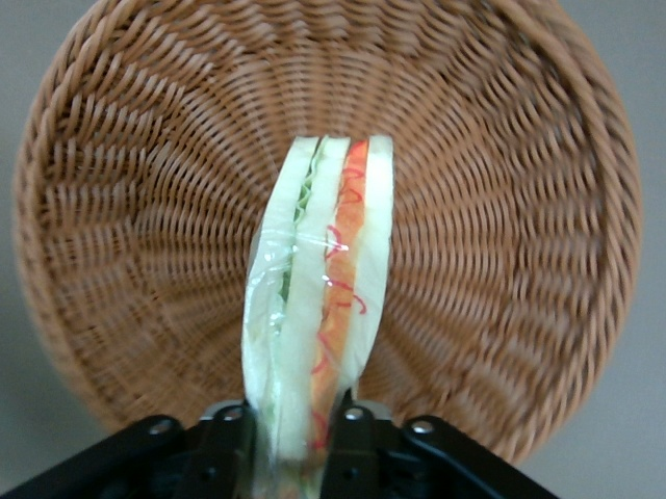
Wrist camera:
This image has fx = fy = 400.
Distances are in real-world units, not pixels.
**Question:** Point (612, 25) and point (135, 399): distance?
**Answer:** Roughly 32.7 cm

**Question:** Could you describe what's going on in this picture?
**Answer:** A black gripper is holding a sandwich in clear plastic wrapping over a round, brown wicker basket. The sandwich has white bread with green and orange fillings. The basket sits on a plain grey surface.

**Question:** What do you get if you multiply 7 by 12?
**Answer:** Multiplying 7 by 12 gives 84.

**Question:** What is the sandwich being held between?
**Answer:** The black gripper's jaws.

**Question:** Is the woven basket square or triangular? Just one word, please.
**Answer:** Round.

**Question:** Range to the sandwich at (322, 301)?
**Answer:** Roughly 13.8 cm

